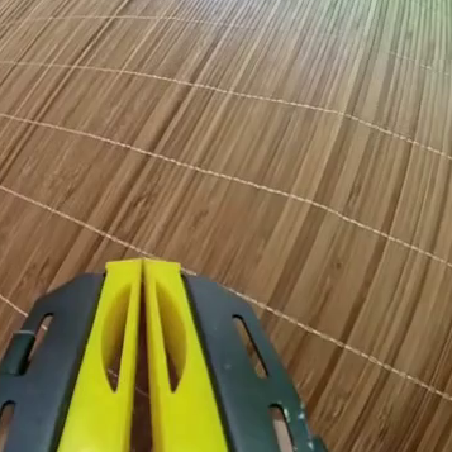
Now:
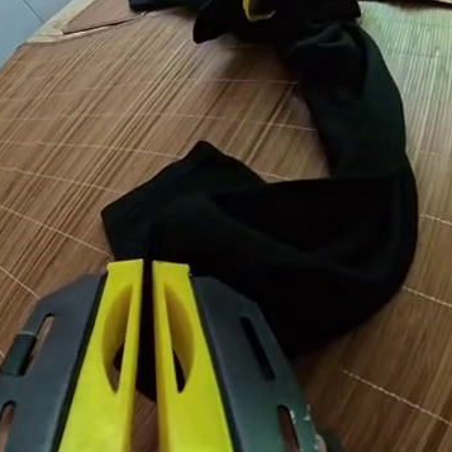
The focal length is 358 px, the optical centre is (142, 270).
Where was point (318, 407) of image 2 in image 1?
hidden
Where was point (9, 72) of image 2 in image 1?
out of view
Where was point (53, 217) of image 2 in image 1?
out of view
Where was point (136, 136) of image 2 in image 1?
out of view
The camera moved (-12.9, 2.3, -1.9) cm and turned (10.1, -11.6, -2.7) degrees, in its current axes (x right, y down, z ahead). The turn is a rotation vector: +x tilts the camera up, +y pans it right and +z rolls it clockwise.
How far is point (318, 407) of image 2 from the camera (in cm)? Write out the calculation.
Same point in image 1: hidden, so can't triangulate
Depth ~ 21.6 cm
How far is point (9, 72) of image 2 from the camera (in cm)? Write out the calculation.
Same point in image 1: out of view, so can't triangulate
Depth ~ 97.4 cm
